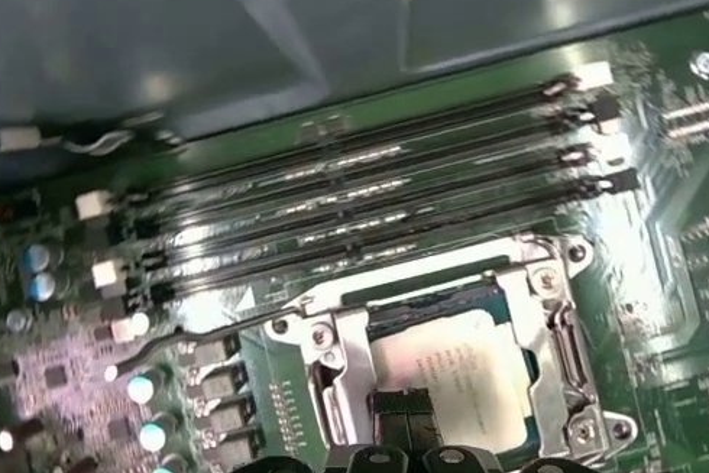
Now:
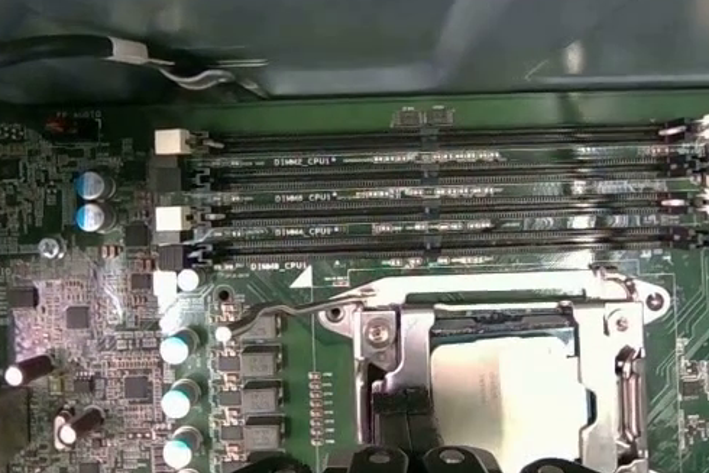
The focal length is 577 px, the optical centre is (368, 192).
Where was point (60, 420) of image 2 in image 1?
[56, 471]
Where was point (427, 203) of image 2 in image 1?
[341, 207]
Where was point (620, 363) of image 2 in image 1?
[550, 318]
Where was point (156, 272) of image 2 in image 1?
[114, 322]
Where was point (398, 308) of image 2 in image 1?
[332, 311]
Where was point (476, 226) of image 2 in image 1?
[393, 218]
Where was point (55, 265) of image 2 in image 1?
[26, 334]
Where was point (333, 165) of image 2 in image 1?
[250, 191]
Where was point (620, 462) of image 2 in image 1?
[571, 410]
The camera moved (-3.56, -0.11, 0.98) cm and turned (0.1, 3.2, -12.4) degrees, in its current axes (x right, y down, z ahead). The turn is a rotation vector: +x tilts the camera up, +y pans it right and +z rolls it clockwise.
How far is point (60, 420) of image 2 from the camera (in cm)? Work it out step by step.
Same point in image 1: (56, 471)
Lens distortion: small
Without the rotation = (56, 471) rotated by (-0.1, -3.2, 12.4) degrees = (-43, 402)
Disparity in x = -43 − 60 = -103 px
Pixels from centre = -43 − 368 = -411 px
Depth = (focal length × move right − pixels from centre × move ahead) ÷ disparity = (577 × (-3.56) − (-411) × 0.98) ÷ (-103) = (-2054.12 − (-402.78)) ÷ (-103) = -1651.34 ÷ (-103) = 16.0 cm
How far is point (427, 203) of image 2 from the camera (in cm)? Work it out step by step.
Same point in image 1: (341, 207)
Lens distortion: small
Without the rotation = (341, 207) rotated by (-0.1, -3.2, 12.4) degrees = (306, 198)
Disparity in x = 306 − 427 = -121 px
Pixels from centre = 306 − 368 = -62 px
Depth = (focal length × move right − pixels from centre × move ahead) ÷ disparity = (577 × (-3.56) − (-62) × 0.98) ÷ (-121) = (-2054.12 − (-60.76)) ÷ (-121) = -1993.36 ÷ (-121) = 16.5 cm
